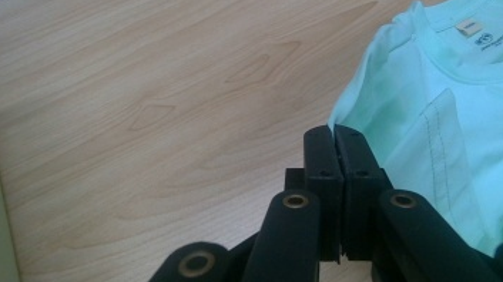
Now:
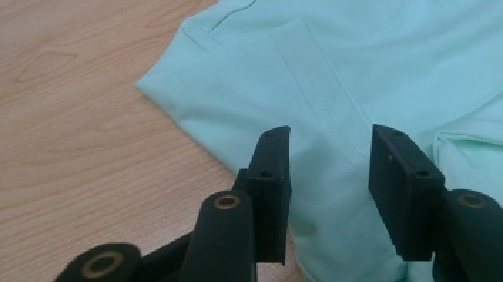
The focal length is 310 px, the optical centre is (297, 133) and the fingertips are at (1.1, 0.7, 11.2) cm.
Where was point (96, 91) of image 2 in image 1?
[195, 137]
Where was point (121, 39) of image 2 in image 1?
[208, 92]
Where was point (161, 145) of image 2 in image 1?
[256, 180]
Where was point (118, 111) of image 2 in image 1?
[217, 153]
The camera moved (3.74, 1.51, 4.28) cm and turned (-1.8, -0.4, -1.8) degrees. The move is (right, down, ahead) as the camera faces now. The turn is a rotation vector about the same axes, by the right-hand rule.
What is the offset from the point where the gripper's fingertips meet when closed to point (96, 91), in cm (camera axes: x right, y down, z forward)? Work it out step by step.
Match in image 1: (195, 137)
Lens distortion: small
Without the rotation = (195, 137) rotated by (1.8, 0.4, 1.8) degrees = (197, 124)
Disparity in x = 197 − 96 = 101 px
Pixels from centre = 197 − 297 = -100 px
Depth = (focal length × move right − pixels from centre × move ahead) ÷ disparity = (310 × 3.74 − (-100) × 4.28) ÷ 101 = (1159.4 − (-428)) ÷ 101 = 1587.4 ÷ 101 = 15.7 cm
Right of the camera = (x − centre x) × depth ÷ focal length = (96 − 297) × 15.7 ÷ 310 = -10.2 cm
Down from the camera = (y − centre y) × depth ÷ focal length = (91 − 133) × 15.7 ÷ 310 = -2.1 cm
Offset = (right, down, depth) − fingertips = (-10.2, -2.1, 15.7) − (1.1, 0.7, 11.2) = (-11.3, -2.8, 4.5) cm
If I closed now, would that point be between the fingertips? no
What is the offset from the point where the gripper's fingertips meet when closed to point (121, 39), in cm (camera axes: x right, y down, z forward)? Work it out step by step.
Match in image 1: (208, 92)
Lens distortion: small
Without the rotation = (208, 92) rotated by (1.8, 0.4, 1.8) degrees = (211, 79)
Disparity in x = 211 − 121 = 90 px
Pixels from centre = 211 − 297 = -86 px
Depth = (focal length × move right − pixels from centre × move ahead) ÷ disparity = (310 × 3.74 − (-86) × 4.28) ÷ 90 = (1159.4 − (-368.08)) ÷ 90 = 1527.48 ÷ 90 = 17.0 cm
Right of the camera ≈ -9.8 cm
Down from the camera ≈ -5.2 cm
Offset = (right, down, depth) − fingertips = (-9.8, -5.2, 17.0) − (1.1, 0.7, 11.2) = (-10.9, -5.9, 5.8) cm
If I closed now, would that point be between the fingertips? no
